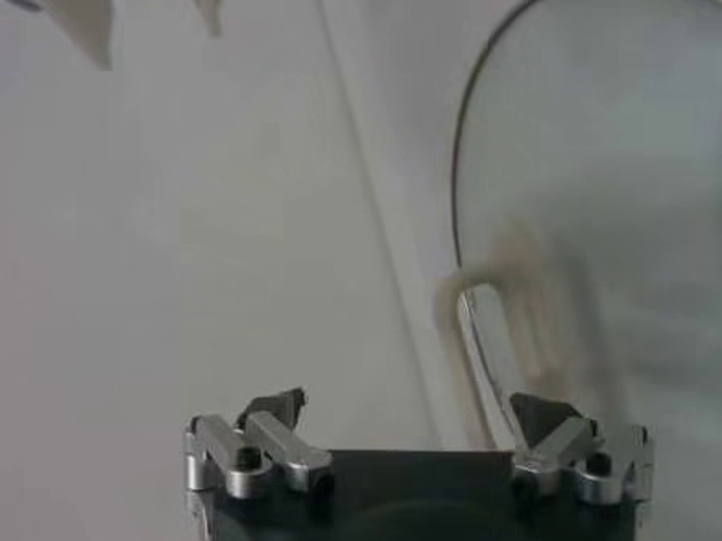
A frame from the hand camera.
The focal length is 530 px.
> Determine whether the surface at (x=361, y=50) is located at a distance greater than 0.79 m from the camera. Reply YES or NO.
NO
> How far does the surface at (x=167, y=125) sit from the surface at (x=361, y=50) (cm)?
22.3 cm
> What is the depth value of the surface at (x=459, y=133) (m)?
0.330 m
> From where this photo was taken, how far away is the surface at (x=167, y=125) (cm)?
56.1 cm
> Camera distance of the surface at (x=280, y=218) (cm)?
57.8 cm
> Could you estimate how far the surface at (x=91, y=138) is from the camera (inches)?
21.7 in
